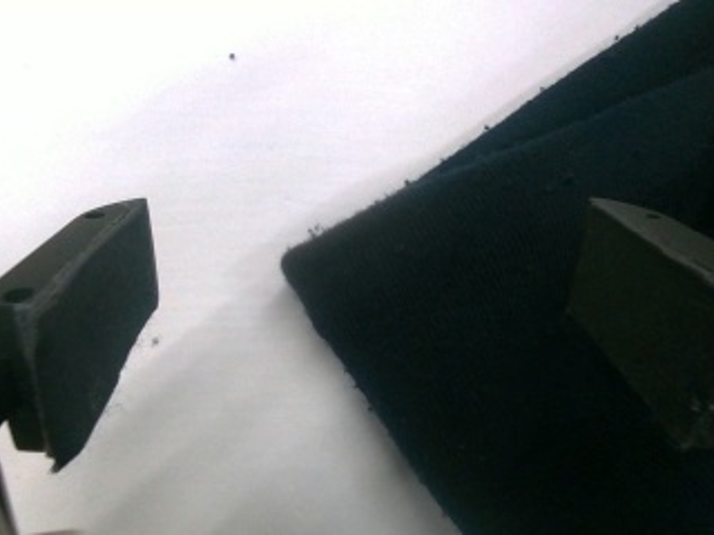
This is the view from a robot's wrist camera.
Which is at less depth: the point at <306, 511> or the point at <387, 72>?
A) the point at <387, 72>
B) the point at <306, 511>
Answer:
B
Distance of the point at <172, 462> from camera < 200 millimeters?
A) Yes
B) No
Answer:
A
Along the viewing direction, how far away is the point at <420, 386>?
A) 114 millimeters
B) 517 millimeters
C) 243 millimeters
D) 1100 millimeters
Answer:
A
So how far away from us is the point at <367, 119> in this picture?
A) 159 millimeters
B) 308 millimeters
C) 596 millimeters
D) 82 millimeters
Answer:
A
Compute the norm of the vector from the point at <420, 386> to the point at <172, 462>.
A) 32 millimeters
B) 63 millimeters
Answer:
B
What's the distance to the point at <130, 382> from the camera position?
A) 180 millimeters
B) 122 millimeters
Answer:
B
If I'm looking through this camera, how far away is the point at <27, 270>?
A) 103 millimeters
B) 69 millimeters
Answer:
B
